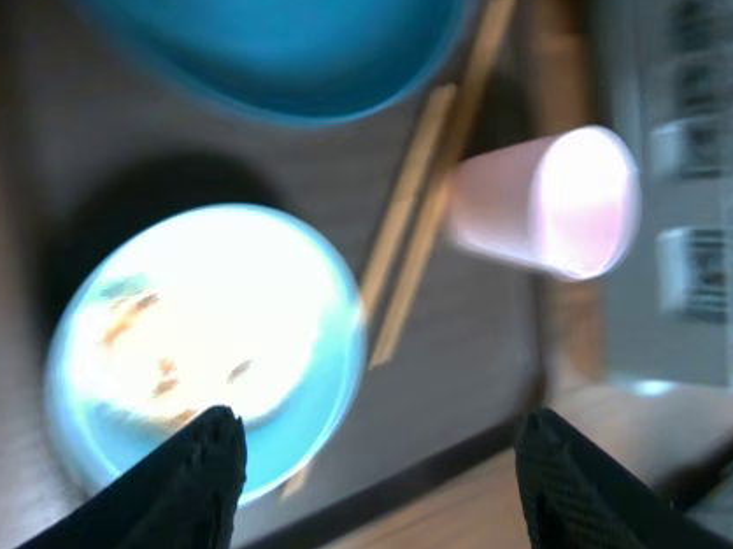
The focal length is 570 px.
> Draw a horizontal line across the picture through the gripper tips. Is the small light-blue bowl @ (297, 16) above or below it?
Above.
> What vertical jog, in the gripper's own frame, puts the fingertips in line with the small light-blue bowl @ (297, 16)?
Up 0.047 metres.
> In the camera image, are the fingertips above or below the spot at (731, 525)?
Above.
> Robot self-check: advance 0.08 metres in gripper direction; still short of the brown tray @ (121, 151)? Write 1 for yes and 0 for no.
1
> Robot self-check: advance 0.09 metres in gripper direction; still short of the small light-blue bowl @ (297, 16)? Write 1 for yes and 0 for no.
1
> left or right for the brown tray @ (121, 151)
Left.
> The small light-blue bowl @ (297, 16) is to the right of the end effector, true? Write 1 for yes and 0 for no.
0
